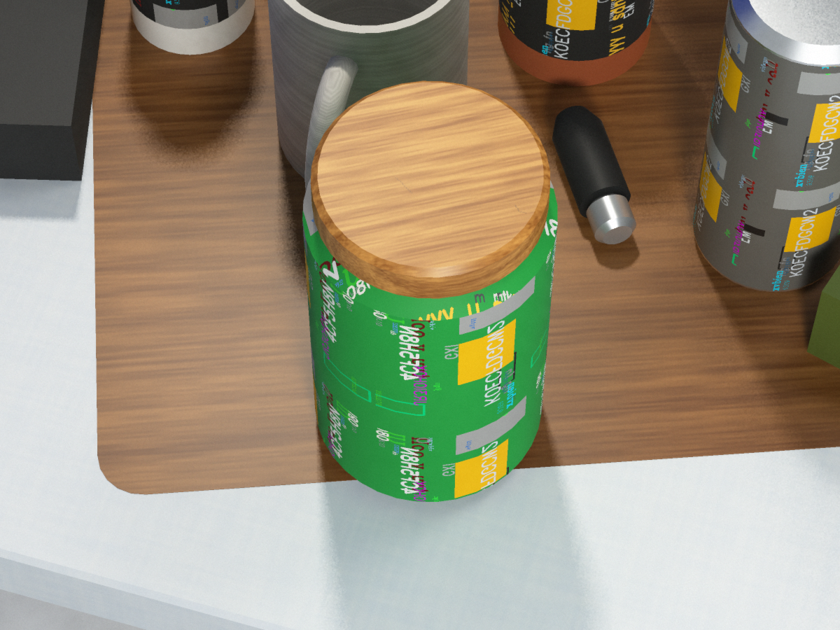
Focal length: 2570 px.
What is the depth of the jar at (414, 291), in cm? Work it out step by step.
Real size ≈ 7.2 cm
Edge pixels: (307, 291), (551, 291)
Size in the image = 551 - 307 = 244 px
Distance = focal length · real size / size in the image = 2570 · 7.2 / 244 = 75.8 cm
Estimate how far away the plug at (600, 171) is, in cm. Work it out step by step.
Real size ≈ 1.8 cm
Edge pixels: (569, 184), (619, 165)
Size in the image = √((619 - 569)² + (184 - 165)²) = 53 px
Distance = focal length · real size / size in the image = 2570 · 1.8 / 53 = 87.3 cm
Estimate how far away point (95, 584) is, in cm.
82.0
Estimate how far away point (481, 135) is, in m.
0.741
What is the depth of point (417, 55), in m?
0.831
